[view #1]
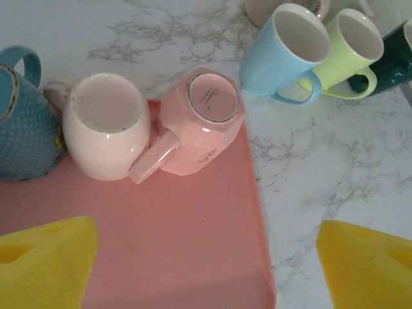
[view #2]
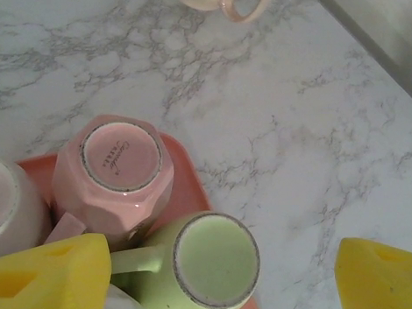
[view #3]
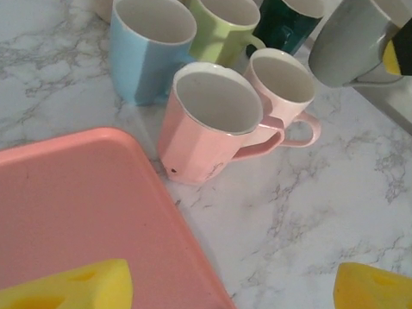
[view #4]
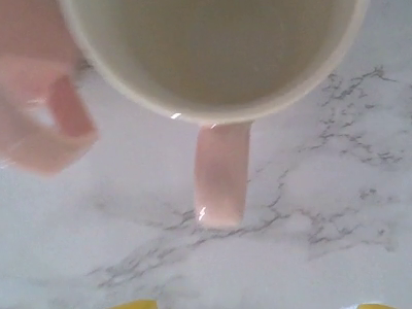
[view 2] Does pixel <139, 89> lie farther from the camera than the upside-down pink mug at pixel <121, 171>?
yep
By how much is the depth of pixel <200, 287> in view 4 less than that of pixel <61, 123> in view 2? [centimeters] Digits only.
10.8
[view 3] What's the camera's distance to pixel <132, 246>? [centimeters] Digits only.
31.0
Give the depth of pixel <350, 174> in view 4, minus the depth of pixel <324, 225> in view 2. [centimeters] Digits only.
-17.6
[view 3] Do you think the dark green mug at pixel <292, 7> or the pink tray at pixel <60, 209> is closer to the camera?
pink tray
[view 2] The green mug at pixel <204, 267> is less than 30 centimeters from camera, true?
yep
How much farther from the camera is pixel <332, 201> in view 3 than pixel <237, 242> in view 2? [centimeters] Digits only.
21.2
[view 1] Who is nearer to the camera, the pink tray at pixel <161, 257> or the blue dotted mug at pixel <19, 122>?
blue dotted mug
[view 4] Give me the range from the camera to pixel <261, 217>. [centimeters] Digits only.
20.7
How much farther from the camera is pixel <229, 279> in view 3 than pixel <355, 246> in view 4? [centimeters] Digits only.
12.4
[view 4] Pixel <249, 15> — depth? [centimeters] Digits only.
19.7
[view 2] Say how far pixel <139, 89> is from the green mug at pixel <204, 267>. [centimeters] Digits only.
22.4
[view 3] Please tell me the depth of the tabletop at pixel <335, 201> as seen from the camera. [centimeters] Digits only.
43.0
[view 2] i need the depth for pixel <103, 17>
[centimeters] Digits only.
39.2
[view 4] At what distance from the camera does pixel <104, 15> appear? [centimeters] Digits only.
12.1
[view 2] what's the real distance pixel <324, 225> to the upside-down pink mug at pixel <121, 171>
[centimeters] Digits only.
25.9
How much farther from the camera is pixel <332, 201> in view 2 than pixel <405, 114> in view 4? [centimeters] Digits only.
20.1
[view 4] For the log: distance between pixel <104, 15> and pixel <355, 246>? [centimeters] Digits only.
15.9
